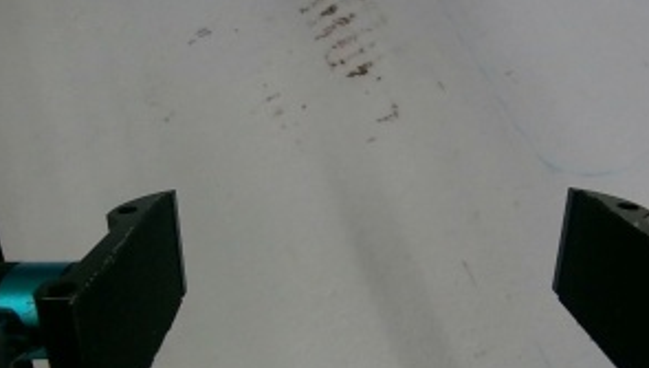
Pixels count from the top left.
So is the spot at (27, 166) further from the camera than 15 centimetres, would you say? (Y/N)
Y
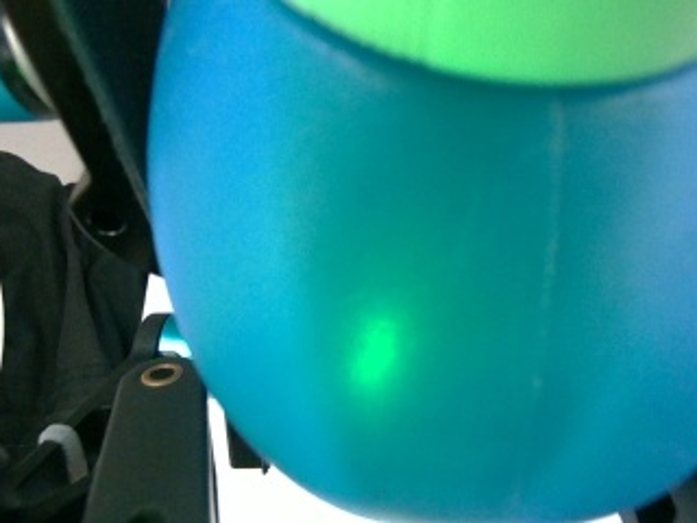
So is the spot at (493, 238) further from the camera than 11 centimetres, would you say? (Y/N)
N
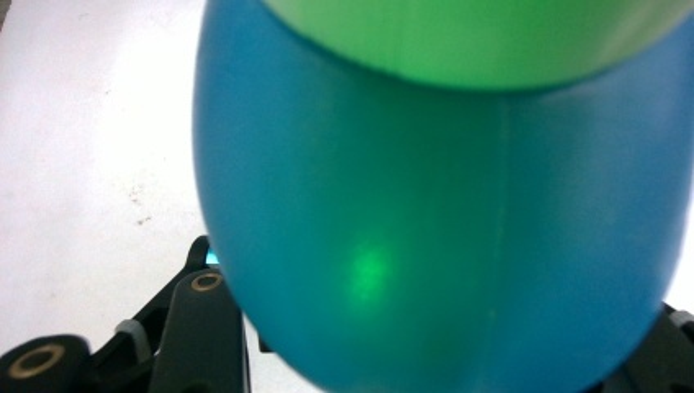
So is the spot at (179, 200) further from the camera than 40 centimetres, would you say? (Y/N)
N
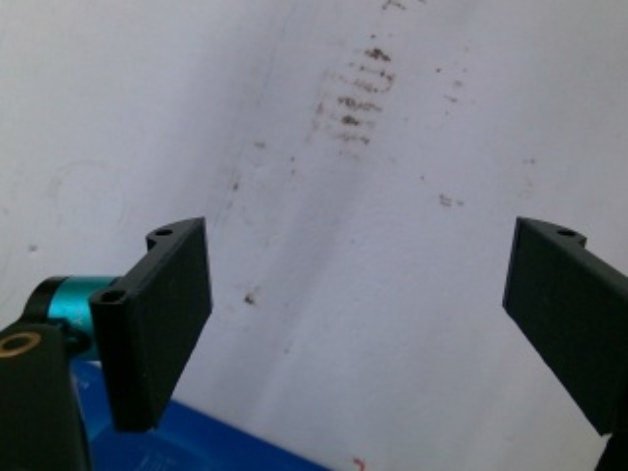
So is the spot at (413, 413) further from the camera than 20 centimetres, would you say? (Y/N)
Y
